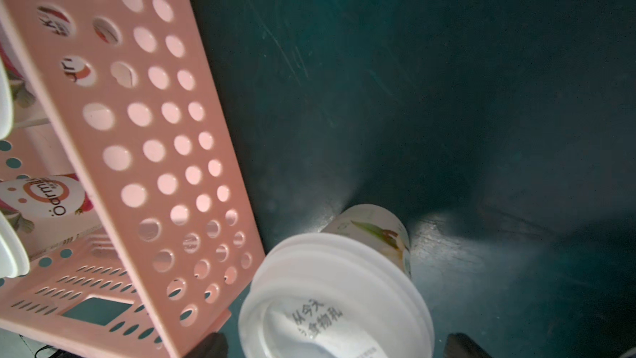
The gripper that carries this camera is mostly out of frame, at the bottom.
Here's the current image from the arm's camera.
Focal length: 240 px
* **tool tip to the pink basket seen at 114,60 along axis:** 4.2 centimetres
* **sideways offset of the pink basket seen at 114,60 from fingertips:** 8.2 centimetres to the left
